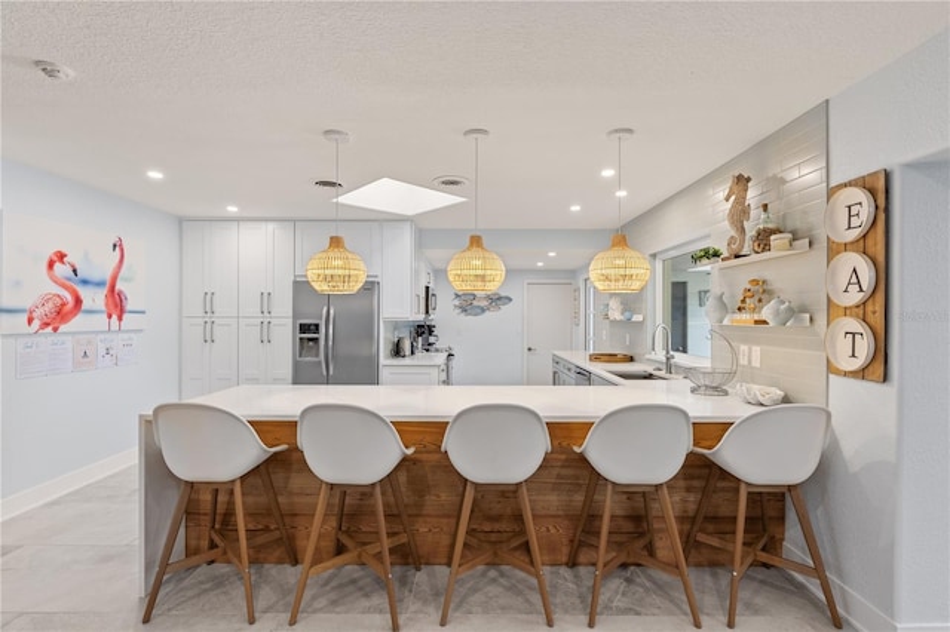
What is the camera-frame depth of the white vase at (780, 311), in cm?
251.8
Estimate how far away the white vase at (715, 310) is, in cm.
313.1
